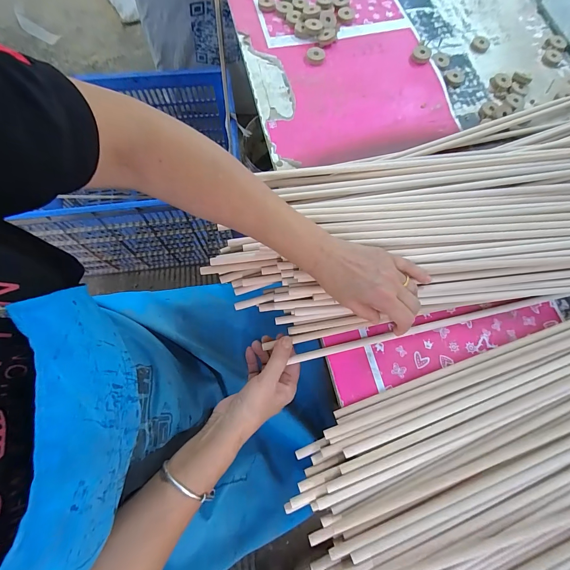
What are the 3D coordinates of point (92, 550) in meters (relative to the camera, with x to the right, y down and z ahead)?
(-0.134, 0.185, 0.210)

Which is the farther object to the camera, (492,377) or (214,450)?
(492,377)

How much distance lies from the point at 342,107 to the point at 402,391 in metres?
0.480

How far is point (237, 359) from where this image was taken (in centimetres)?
49.6

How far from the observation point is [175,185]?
11.13 inches

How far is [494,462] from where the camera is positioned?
348 millimetres

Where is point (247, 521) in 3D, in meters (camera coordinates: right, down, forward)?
(-0.054, 0.337, 0.431)

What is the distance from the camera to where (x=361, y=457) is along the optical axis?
34.7 centimetres

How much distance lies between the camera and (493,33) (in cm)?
60.7

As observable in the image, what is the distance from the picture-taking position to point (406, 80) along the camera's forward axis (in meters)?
0.562

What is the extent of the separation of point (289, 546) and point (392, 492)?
75.1 cm

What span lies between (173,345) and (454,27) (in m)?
0.821

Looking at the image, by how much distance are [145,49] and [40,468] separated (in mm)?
1900

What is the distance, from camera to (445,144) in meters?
0.507

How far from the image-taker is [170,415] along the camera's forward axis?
369 millimetres

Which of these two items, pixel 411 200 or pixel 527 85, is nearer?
pixel 411 200

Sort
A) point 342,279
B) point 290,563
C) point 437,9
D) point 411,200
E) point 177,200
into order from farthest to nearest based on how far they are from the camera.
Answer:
point 290,563 > point 437,9 > point 411,200 > point 342,279 > point 177,200

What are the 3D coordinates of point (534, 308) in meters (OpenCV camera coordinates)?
(0.363, 0.034, 0.439)

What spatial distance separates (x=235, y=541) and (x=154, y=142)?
0.509 m

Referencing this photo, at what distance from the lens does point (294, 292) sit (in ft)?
1.270

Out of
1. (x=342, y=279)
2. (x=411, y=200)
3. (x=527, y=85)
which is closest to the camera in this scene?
(x=342, y=279)

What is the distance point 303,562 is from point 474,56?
4.183 feet

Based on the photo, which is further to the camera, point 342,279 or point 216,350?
point 216,350
